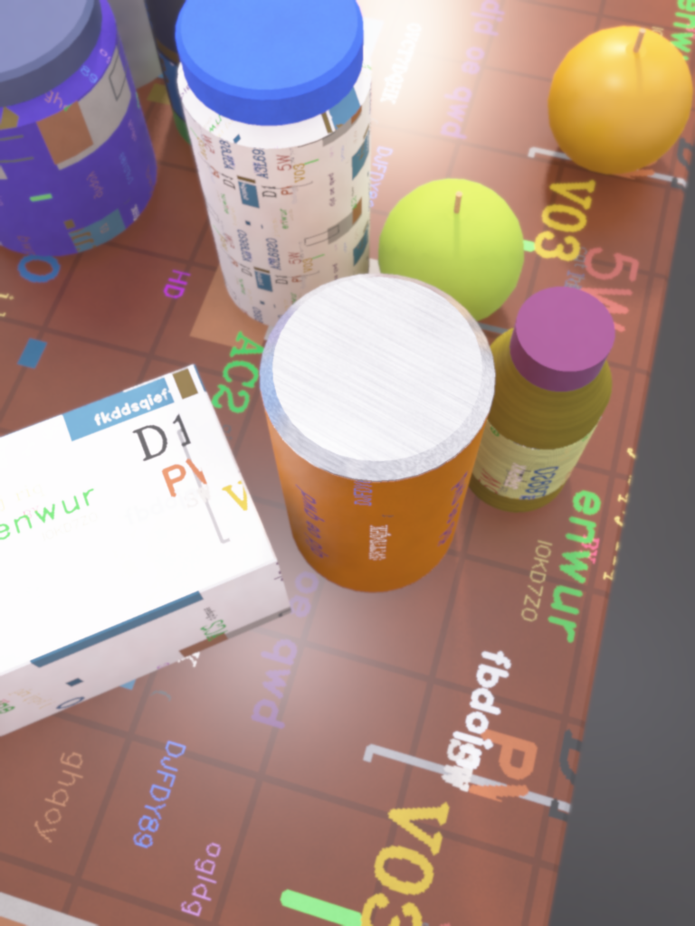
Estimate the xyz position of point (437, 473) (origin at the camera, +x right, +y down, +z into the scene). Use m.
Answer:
(0.025, 0.003, 0.253)

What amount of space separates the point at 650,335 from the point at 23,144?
266mm

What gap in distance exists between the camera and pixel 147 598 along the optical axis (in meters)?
0.286

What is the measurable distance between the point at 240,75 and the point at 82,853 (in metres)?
0.263

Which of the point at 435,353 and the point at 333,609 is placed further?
the point at 333,609

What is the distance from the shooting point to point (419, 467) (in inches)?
9.70

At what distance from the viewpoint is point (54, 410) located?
1.275 ft

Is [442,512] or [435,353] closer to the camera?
[435,353]

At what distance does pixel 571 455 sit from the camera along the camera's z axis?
323 mm

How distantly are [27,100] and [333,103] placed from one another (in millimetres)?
124

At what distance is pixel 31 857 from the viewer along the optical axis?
0.320m

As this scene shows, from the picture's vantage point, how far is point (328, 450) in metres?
0.246

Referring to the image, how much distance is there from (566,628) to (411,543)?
85 mm

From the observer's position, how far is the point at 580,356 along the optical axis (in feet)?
0.909

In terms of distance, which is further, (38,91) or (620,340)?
(620,340)

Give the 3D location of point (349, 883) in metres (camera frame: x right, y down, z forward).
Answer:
(0.001, 0.144, 0.316)

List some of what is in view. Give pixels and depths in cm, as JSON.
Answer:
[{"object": "can", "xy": [376, 425], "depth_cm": 24.9}, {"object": "jar", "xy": [280, 142], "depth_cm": 29.4}]

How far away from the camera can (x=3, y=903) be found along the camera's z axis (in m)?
0.315
